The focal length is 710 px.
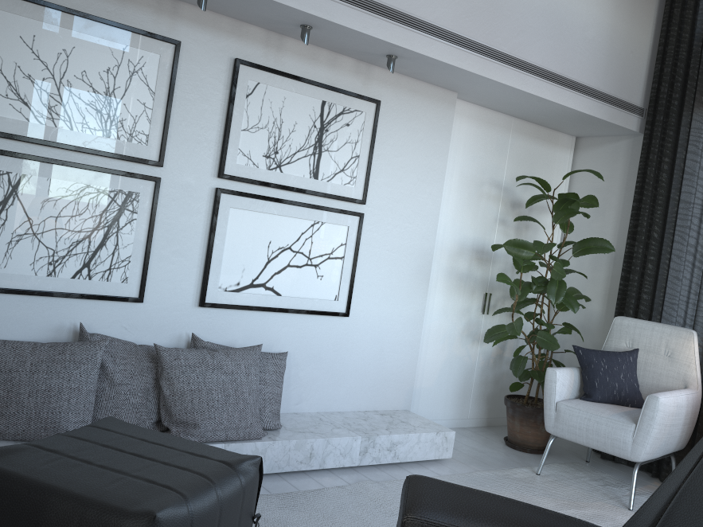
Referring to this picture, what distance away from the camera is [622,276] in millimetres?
4044

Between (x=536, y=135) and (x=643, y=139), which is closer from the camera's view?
(x=643, y=139)

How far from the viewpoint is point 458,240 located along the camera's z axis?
405cm

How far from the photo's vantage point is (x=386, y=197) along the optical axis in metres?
3.59

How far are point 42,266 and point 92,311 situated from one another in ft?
0.88

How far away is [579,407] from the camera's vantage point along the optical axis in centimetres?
340

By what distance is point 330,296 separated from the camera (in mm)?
3446

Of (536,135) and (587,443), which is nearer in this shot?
(587,443)

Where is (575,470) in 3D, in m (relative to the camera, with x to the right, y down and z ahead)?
(1.16, 1.08, 3.67)

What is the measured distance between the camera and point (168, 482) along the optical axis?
5.67 ft

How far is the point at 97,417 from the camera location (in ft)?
8.82

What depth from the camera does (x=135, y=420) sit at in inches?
108

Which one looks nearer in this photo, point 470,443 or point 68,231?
point 68,231

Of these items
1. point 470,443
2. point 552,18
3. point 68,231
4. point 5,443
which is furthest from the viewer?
point 470,443

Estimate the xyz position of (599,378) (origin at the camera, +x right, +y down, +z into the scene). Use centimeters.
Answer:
(124, 57, 351)

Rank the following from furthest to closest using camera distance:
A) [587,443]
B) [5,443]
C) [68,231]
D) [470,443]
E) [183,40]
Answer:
1. [470,443]
2. [587,443]
3. [183,40]
4. [68,231]
5. [5,443]

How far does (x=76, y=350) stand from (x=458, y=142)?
7.66 feet

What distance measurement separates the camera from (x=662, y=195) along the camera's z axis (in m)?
3.86

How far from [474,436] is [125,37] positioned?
9.20ft

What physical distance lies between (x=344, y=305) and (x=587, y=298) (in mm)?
1571

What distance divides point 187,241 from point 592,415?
2038 mm

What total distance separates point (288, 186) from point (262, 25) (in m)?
0.72

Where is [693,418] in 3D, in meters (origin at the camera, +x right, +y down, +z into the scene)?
(1.67, 0.76, 3.44)
